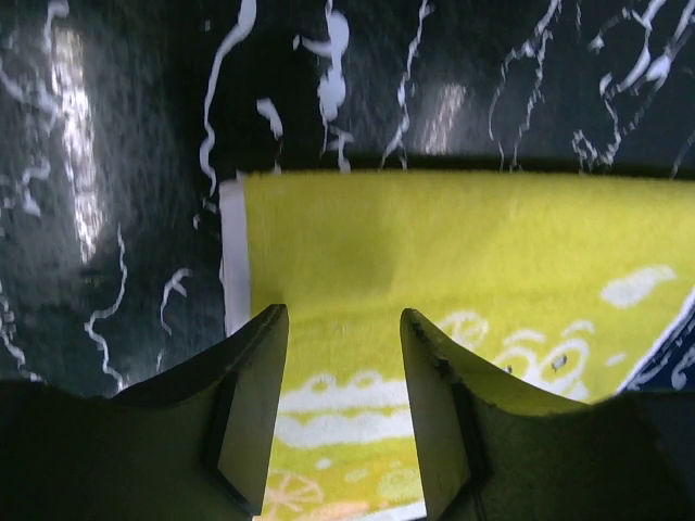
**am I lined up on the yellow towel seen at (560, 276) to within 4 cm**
No

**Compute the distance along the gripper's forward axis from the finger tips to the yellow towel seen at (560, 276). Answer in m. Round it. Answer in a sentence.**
Measured along the approach axis, the fingertips are short of the yellow towel seen at (560, 276) by 0.04 m.

